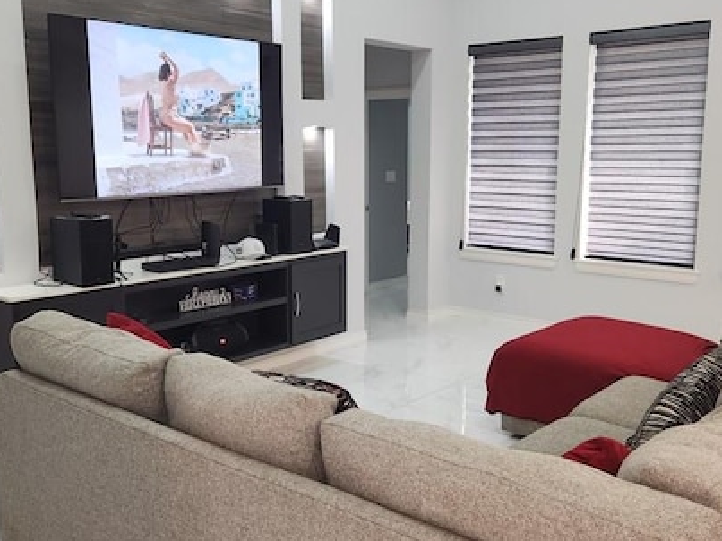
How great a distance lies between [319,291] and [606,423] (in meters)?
2.56

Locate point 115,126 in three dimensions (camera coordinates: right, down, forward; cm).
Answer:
(-132, -77, 402)

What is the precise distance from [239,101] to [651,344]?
2740mm

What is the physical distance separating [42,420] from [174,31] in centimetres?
265

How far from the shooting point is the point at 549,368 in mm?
3696

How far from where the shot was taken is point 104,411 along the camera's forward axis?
2151 millimetres

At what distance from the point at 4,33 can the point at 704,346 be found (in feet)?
12.4

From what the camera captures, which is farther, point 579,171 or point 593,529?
point 579,171

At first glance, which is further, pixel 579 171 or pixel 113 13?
pixel 579 171

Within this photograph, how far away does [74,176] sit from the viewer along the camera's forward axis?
387cm

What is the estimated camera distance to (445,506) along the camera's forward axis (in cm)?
150

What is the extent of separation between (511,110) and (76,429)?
4973 millimetres

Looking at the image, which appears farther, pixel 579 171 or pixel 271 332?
pixel 579 171

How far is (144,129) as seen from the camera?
4163mm

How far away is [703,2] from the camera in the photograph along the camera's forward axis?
5361 mm

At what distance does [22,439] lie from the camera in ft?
8.01

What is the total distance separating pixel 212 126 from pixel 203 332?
4.05 feet

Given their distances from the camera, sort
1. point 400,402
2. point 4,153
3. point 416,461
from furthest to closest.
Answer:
point 400,402, point 4,153, point 416,461

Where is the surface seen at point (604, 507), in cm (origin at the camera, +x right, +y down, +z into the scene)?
(43, 42, 136)

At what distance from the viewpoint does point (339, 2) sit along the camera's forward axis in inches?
211

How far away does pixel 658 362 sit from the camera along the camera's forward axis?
358cm

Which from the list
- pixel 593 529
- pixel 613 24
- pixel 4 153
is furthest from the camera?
pixel 613 24

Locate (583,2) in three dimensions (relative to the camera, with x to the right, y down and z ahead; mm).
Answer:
(1699, -2054, 5859)
